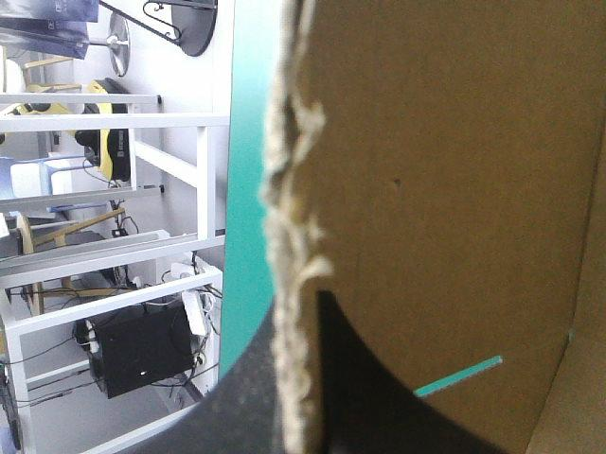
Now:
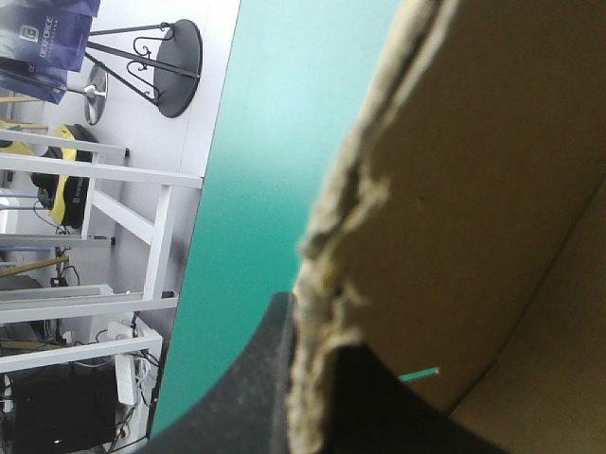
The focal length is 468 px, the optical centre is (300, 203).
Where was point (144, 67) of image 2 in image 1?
[160, 6]
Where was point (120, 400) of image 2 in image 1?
[193, 332]
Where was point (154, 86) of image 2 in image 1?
[174, 25]
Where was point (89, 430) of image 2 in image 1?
[170, 361]
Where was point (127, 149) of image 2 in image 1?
[159, 96]
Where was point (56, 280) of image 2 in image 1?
[117, 231]
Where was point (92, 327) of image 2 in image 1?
[157, 270]
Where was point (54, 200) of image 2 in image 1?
[100, 157]
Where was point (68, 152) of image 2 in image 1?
[104, 107]
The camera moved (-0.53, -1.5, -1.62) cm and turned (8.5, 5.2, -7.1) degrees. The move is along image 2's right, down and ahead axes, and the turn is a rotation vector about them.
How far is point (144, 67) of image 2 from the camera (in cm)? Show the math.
In image 1: (160, 6)
Lens distortion: small
With the camera's turn undone = (160, 6) rotated by (-8.5, -5.2, 7.1) degrees = (142, 61)
Shift in y = 61 - 67 = -6 px, too small to triangulate
Estimated depth ≈ 259.7 cm
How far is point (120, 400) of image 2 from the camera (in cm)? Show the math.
In image 1: (193, 332)
Lens distortion: small
With the camera's turn undone = (193, 332) rotated by (-8.5, -5.2, 7.1) degrees = (119, 397)
Shift in y = 397 - 400 = -3 px, too small to triangulate
Estimated depth ≈ 207.9 cm
